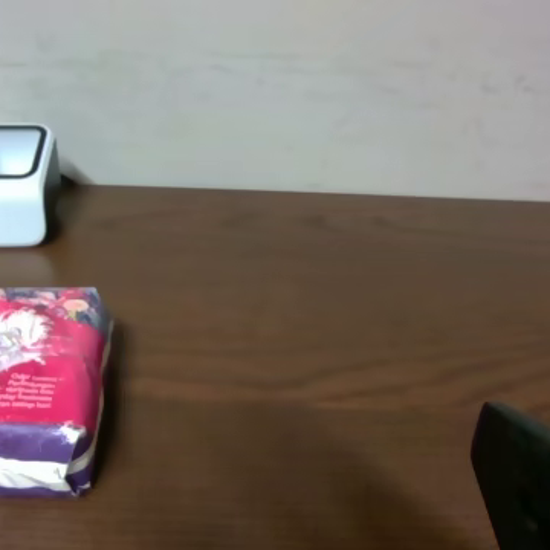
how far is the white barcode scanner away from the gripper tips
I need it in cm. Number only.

42.2

